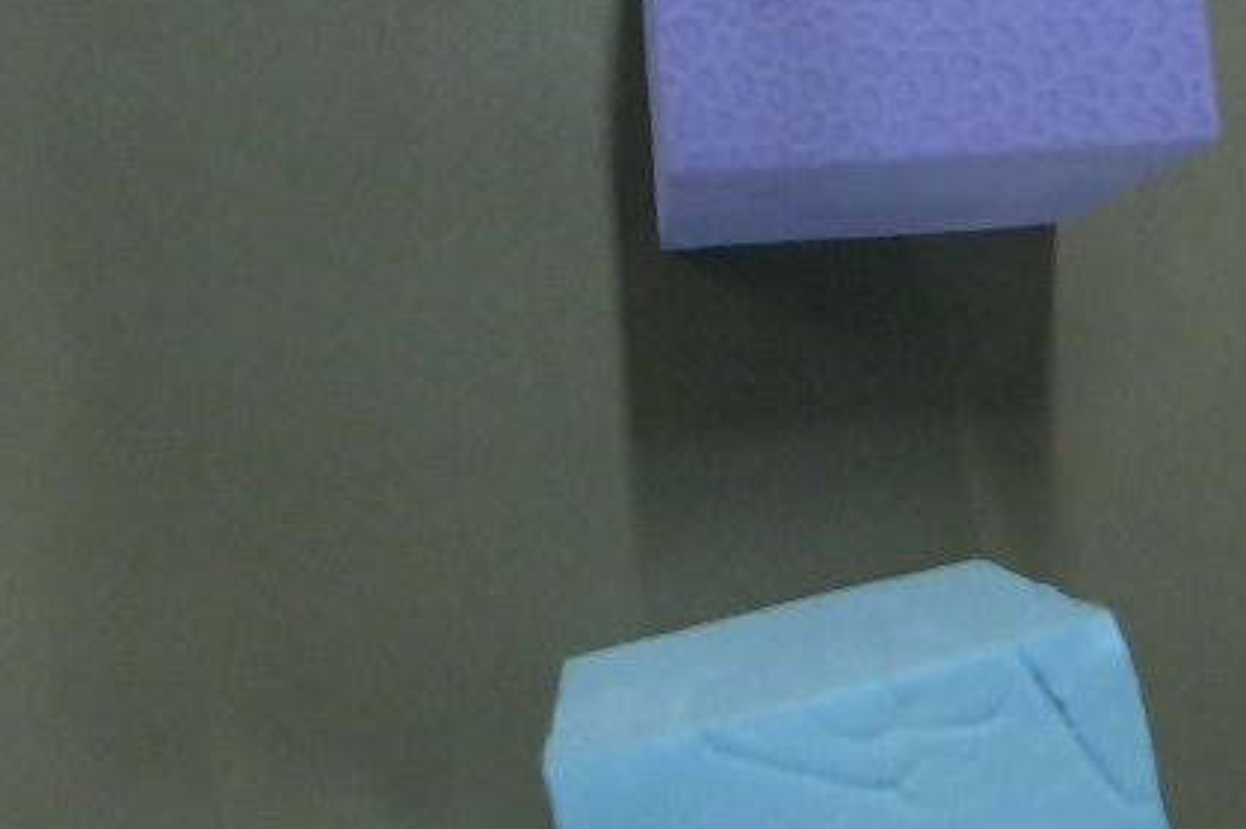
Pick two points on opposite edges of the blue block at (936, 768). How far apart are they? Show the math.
Real span ≈ 6.3 cm
Opposite edges: (543, 768), (1155, 768)
Span in pixels = 1155 - 543 = 612 px
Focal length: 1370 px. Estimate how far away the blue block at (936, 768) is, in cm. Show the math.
Distance = focal length × real span / span in pixels = 1370 × 6.3 / 612 = 14.1 cm
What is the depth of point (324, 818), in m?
0.187
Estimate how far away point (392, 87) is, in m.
0.198
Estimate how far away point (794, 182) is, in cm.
15.2
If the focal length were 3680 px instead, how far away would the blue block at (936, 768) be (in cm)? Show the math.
Distance = focal length × real span / span in pixels = 3680 × 6.3 / 612 = 37.9 cm
